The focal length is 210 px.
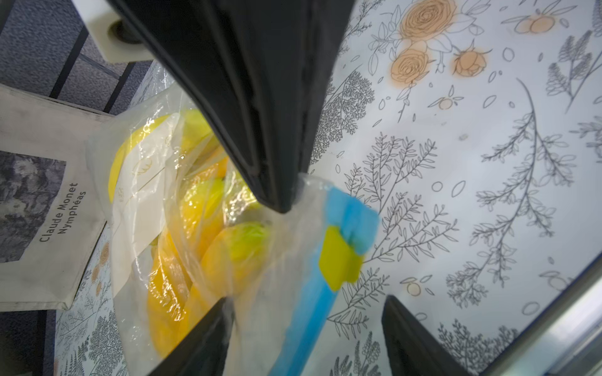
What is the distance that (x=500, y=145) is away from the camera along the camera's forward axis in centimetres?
12.7

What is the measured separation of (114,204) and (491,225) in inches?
10.77

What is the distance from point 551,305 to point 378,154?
0.386 ft

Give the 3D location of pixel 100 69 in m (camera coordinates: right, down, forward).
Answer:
(-0.458, -0.247, 0.474)

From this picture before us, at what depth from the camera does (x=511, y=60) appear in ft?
0.442

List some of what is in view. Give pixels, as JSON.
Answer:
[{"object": "yellow slider", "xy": [339, 263]}]

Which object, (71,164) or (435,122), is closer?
(435,122)

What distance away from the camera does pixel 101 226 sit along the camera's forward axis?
409mm

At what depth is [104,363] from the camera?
29.6cm

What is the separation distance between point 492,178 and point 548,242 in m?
0.039

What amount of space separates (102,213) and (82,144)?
0.129 meters

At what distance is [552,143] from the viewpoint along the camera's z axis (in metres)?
0.116

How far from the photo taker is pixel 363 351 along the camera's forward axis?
0.138m

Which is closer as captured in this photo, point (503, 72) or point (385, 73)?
point (503, 72)

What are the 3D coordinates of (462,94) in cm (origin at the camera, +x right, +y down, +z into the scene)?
(10.8, -5.9, 14.4)

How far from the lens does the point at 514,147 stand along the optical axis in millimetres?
124

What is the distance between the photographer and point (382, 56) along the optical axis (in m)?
0.184

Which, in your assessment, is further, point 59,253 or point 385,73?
point 59,253
